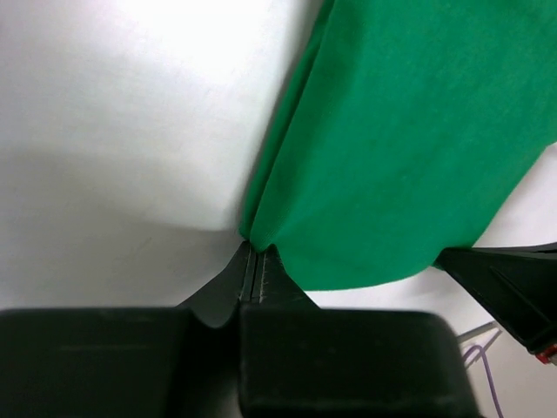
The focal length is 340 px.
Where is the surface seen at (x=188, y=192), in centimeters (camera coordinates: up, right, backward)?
(0.7, -2.9, -12.0)

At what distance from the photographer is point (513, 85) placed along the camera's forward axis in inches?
7.34

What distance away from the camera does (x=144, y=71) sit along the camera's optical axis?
9.1 centimetres

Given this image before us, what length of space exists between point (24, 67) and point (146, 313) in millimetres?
76

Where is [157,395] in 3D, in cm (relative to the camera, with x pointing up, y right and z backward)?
(-1.9, -1.2, -3.6)

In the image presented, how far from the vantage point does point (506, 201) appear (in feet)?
0.975

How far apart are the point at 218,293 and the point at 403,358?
6.5 centimetres

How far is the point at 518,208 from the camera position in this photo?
1.065 feet

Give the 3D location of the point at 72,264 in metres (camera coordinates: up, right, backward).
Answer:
(-0.017, -0.066, -0.112)

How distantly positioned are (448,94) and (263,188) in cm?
10.3

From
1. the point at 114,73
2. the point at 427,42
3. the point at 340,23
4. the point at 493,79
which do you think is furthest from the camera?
the point at 493,79

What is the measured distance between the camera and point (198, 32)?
0.092 metres

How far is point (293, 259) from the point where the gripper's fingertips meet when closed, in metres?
0.032

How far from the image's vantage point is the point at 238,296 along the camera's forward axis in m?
0.088

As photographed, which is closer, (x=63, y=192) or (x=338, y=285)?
(x=63, y=192)

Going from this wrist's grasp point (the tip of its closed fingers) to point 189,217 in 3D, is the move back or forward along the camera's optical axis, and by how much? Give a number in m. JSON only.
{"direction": "back", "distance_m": 0.023}

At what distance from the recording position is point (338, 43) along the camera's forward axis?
0.377 feet

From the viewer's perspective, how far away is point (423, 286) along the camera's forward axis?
31.6 cm

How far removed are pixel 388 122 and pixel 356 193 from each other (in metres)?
0.037

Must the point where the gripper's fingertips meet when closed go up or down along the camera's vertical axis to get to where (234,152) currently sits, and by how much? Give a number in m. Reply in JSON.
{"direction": "up", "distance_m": 0.038}

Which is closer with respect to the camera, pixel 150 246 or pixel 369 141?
pixel 150 246

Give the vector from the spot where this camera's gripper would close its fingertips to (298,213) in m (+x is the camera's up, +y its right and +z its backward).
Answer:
(0.016, 0.017, -0.002)

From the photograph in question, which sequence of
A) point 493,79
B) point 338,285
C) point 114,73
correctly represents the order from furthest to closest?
point 338,285 > point 493,79 > point 114,73

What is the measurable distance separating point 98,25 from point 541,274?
29.5 centimetres

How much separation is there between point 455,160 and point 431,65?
77 mm

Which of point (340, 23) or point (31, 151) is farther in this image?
point (340, 23)

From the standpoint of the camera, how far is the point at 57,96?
0.274ft
